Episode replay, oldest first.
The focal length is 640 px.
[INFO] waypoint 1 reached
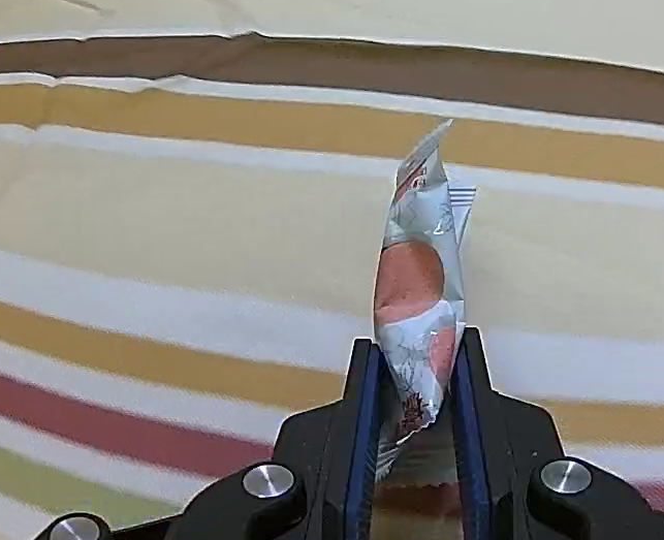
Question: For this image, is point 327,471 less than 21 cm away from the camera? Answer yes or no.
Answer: yes

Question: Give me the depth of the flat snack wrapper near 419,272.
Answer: The camera is 12.0 cm from the flat snack wrapper near 419,272.

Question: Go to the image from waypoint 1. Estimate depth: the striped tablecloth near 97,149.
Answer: That's 21.2 cm.

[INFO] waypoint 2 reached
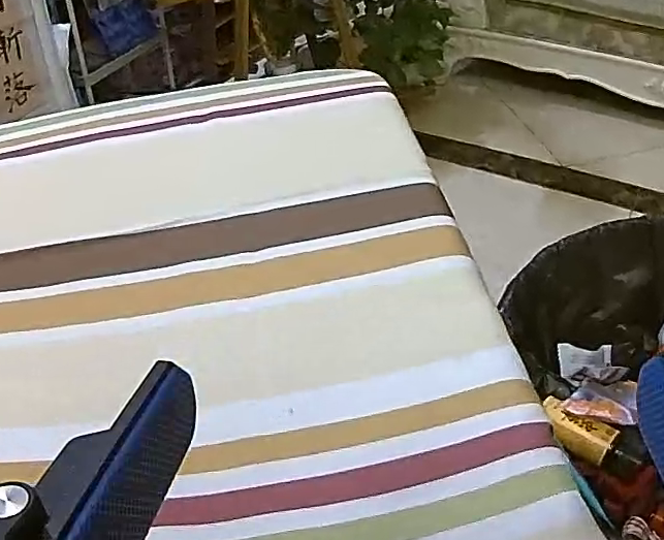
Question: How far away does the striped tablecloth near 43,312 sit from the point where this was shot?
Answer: 29.3 cm.

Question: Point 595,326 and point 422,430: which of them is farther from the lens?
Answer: Point 595,326 is further.

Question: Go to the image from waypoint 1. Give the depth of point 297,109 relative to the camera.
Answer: 21.5 cm or so.

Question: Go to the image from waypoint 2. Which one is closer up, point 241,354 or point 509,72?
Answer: Point 241,354, it seems.

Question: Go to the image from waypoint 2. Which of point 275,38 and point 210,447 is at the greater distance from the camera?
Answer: Point 275,38 is more distant.

